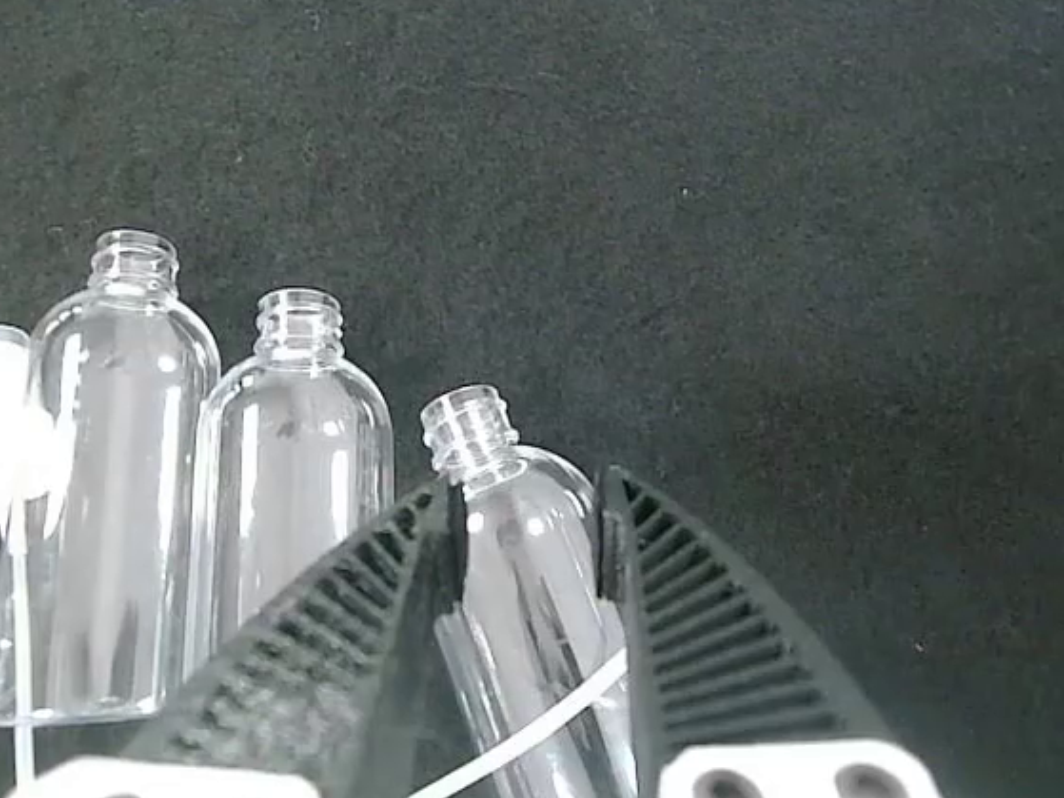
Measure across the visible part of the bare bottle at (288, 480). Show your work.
True size ~ 4.0 cm
Opposite edges: (200, 475), (392, 486)
Apparent size = sqrt((392 - 200)**2 + (486 - 475)**2) = 192 px
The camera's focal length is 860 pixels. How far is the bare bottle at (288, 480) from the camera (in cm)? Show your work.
Depth = focal length * true size / apparent size = 860 * 4.0 / 192 = 17.9 cm
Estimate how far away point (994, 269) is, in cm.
20.0
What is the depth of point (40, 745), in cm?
19.1
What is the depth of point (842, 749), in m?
0.082
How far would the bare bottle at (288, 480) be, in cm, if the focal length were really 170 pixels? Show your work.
Depth = focal length * true size / apparent size = 170 * 4.0 / 192 = 3.5 cm
